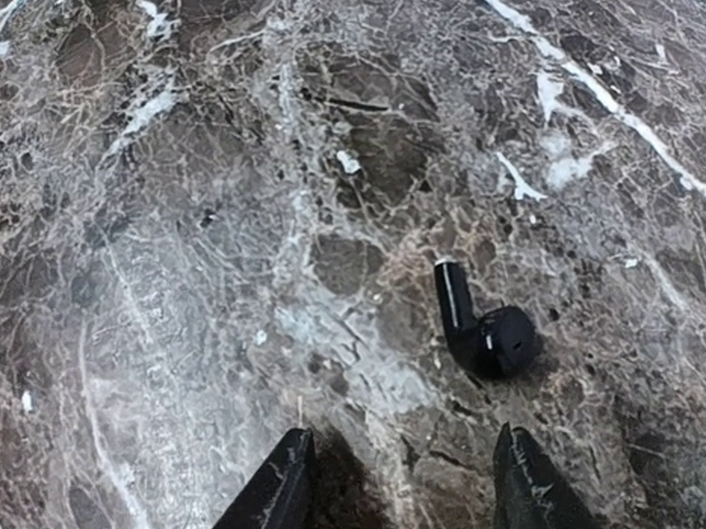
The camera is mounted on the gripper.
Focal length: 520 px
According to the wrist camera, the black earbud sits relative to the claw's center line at 16 millimetres up.
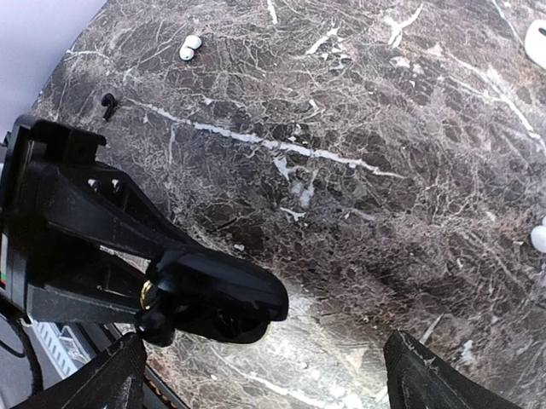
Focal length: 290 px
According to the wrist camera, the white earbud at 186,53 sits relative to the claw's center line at 113 millimetres up.
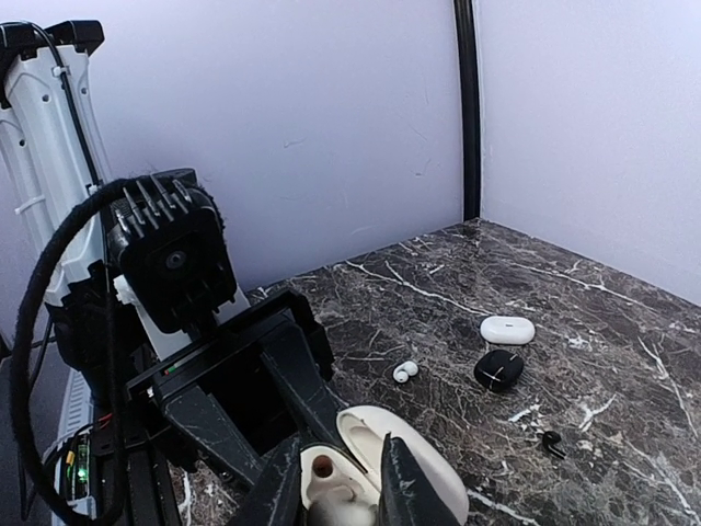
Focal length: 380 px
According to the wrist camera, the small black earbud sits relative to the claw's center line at 166 millimetres down.
